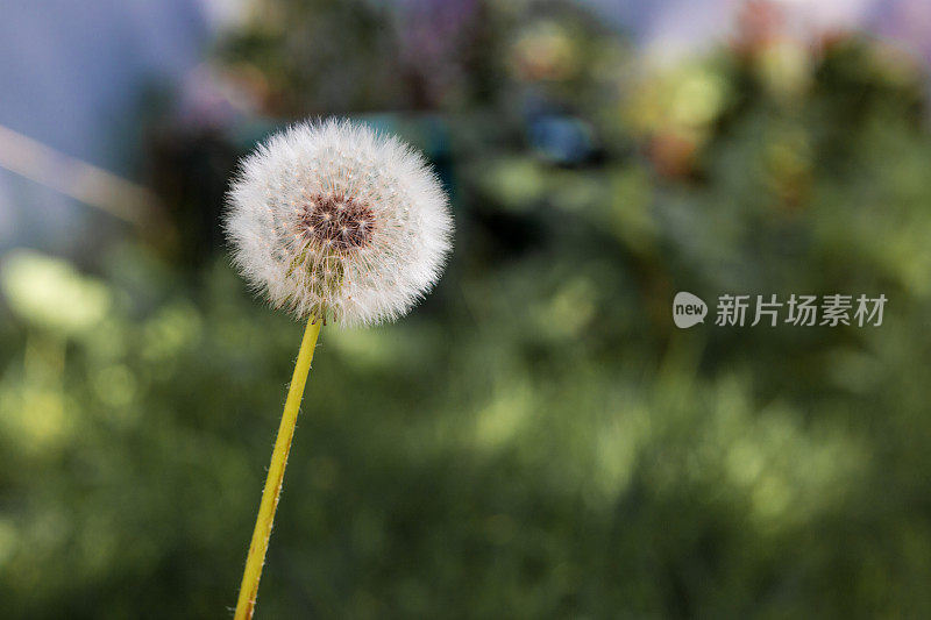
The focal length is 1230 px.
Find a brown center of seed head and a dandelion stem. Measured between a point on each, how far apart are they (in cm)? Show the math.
Brown center of seed head: pixel (338, 222), depth: about 25.0 cm
Dandelion stem: pixel (275, 474), depth: about 21.2 cm
Difference across the image: about 4.7 cm
Depth difference = 25.0 - 21.2 = 3.8 cm
Straight-line distance = sqrt(difference across the image^2 + depth difference^2) = sqrt(4.7^2 + 3.8^2) = 6.0 cm
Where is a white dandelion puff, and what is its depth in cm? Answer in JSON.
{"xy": [339, 222], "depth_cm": 25.0}
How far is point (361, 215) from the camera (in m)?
0.256
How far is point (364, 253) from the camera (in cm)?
24.8
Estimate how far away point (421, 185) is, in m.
0.258
